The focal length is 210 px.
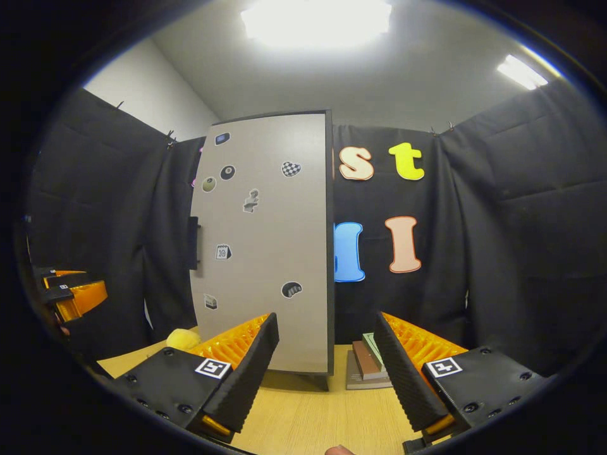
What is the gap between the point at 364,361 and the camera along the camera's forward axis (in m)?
0.479

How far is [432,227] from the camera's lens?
0.857 m

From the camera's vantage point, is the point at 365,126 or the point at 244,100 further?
the point at 244,100

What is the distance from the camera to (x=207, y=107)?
1.876 metres

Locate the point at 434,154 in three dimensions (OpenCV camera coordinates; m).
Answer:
(0.753, -0.500, 0.931)

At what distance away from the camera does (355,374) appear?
44.8 centimetres

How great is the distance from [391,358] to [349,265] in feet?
2.675

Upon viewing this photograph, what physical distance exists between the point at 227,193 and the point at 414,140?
3.663 ft

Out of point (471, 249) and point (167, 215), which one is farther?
point (167, 215)

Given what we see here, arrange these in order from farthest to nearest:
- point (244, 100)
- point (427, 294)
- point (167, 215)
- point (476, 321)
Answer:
1. point (244, 100)
2. point (167, 215)
3. point (427, 294)
4. point (476, 321)

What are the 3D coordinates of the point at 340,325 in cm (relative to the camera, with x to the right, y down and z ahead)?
(16.5, 53.2, 84.3)

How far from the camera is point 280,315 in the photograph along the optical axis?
1.184 ft

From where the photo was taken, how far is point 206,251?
40.6 centimetres

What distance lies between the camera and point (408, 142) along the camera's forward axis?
38.41 inches

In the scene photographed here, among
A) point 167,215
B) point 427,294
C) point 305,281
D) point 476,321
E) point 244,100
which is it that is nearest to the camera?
point 305,281

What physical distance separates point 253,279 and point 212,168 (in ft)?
1.004

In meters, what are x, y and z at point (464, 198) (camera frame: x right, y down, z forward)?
(0.765, -0.169, 0.732)

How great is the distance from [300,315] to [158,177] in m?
1.320

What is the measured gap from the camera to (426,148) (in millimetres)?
950

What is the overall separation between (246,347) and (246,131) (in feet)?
1.644

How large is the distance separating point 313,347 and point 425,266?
0.757 m

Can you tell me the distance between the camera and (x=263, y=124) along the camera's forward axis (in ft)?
1.420

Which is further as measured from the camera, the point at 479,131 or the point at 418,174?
the point at 418,174
